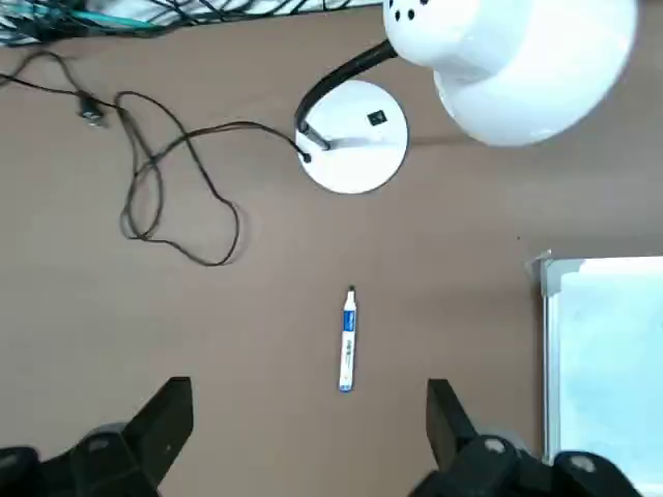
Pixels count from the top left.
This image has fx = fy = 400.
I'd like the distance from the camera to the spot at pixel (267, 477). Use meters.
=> 0.539 meters.
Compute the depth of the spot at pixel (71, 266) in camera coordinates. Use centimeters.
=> 55.5 centimeters.
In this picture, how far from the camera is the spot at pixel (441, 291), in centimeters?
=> 50.6 centimeters.
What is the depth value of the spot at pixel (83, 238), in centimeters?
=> 55.1 centimeters.
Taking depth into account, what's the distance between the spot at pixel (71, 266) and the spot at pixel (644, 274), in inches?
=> 29.1 inches.
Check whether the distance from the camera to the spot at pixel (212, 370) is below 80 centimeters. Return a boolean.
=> True
